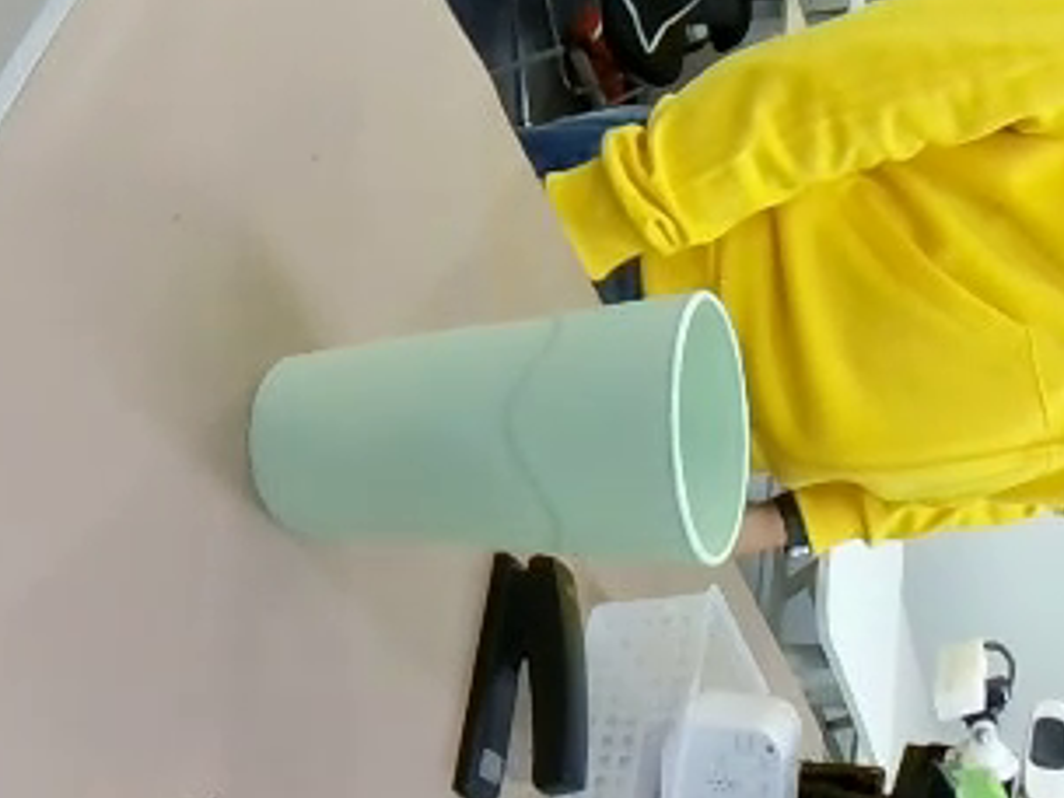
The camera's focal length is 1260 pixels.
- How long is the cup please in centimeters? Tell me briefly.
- In real life, the cup is about 17.6cm long.
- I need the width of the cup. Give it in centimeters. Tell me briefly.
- From the image, the width of the cup is estimated at 7.2cm.
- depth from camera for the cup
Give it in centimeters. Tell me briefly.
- Seen from the camera, the cup lies at a depth of 37.9cm.
